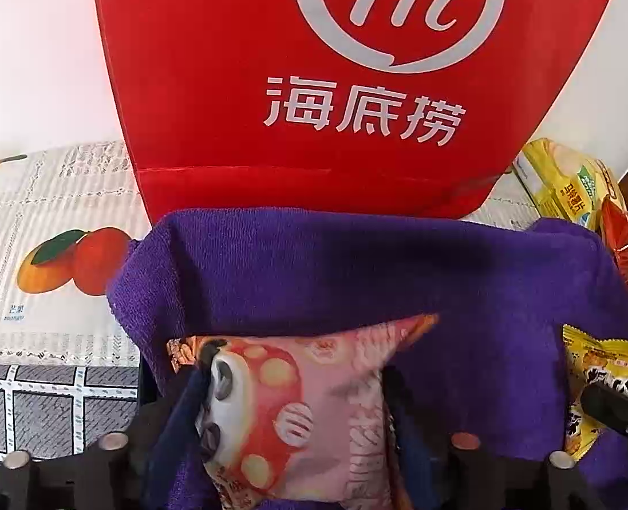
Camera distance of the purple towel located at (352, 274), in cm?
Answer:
18.6 centimeters.
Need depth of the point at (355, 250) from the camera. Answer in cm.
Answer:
18.3 centimeters.
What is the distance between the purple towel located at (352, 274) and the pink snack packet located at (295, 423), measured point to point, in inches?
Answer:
4.2 inches.
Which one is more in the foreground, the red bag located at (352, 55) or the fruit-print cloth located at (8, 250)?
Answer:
The red bag.
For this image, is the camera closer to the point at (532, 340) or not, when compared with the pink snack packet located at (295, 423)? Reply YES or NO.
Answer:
NO.
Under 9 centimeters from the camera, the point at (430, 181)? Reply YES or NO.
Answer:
NO.
